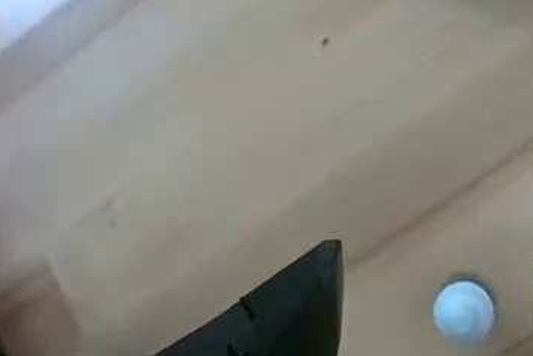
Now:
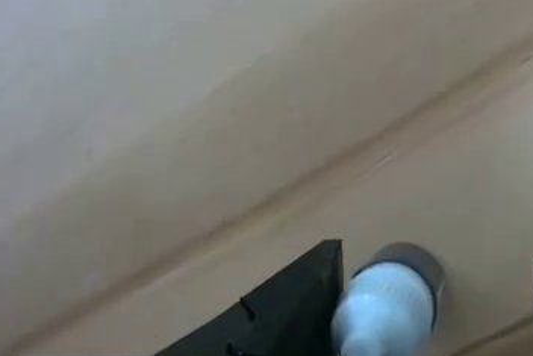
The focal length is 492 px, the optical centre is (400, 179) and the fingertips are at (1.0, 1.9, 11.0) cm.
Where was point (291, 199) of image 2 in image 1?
[379, 253]
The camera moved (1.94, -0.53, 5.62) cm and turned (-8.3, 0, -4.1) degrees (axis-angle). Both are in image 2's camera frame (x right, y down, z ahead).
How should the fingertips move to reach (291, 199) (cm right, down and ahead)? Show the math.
In image 1: (379, 253)
Lens distortion: small
Corrected for the turn = (379, 253) rotated by (8.3, 0, 4.1) degrees = (377, 180)
Parallax in x = 377 - 291 = 86 px
Pixels from centre = 377 - 400 = -23 px
Depth = (focal length * move right - pixels from centre * move ahead) / parallax = (492 * 1.94 - (-23) * 5.62) / 86 = (954.48 - (-129.26)) / 86 = 1083.74 / 86 = 12.6 cm
Right of the camera = (x - centre x) * depth / focal length = (291 - 400) * 12.6 / 492 = -2.8 cm
Down from the camera = (y - centre y) * depth / focal length = (199 - 179) * 12.6 / 492 = 0.5 cm
From the fingertips = (right, down, depth) - fingertips = (-2.8, 0.5, 12.6) - (1.0, 1.9, 11.0) = (-3.8, -1.4, 1.6) cm
Would closing now pinch that exact spot? no
